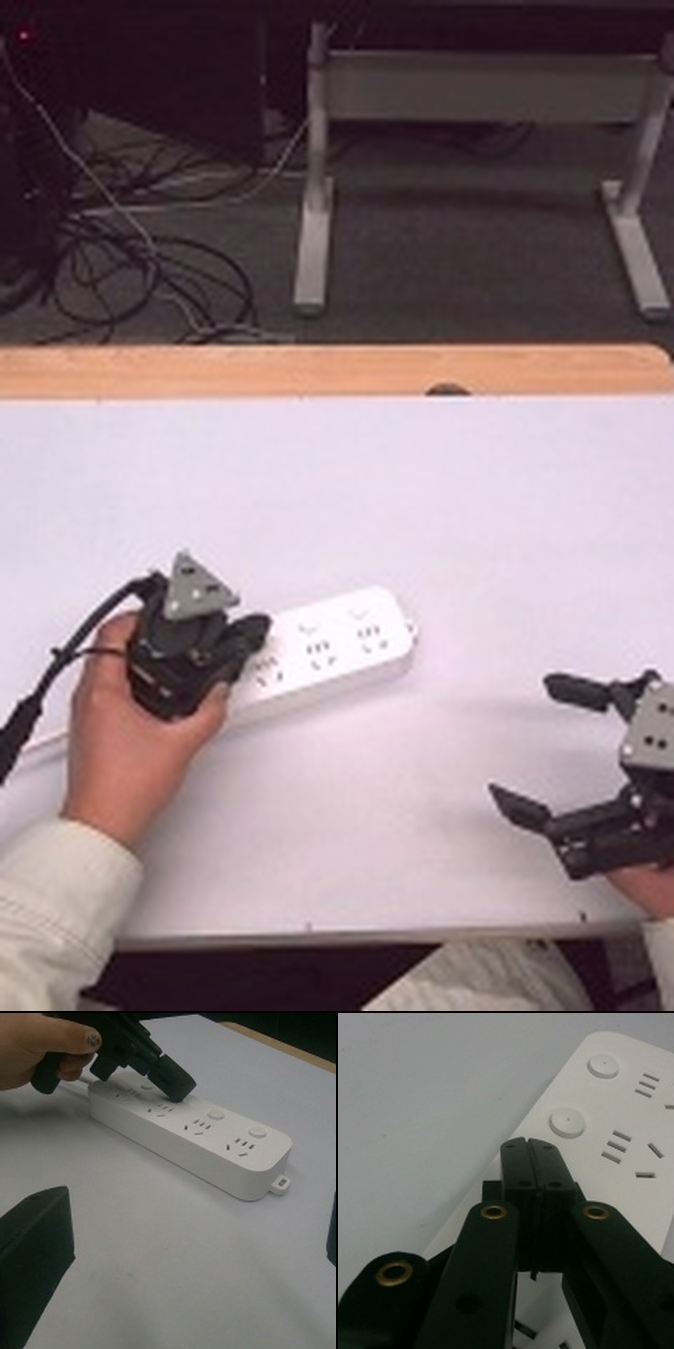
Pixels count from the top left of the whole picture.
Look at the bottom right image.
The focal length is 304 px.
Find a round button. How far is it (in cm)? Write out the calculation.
Pixel: (568, 1122)
Opposite edges: (548, 1122), (585, 1122)
Span in the image = 585 - 548 = 37 px
Physical span: about 1.5 cm
Depth = focal length * physical span / span in the image = 304 * 1.5 / 37 = 12.3 cm
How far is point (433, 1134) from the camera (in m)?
0.162
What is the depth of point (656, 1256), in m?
0.059
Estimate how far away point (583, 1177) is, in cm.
11.5
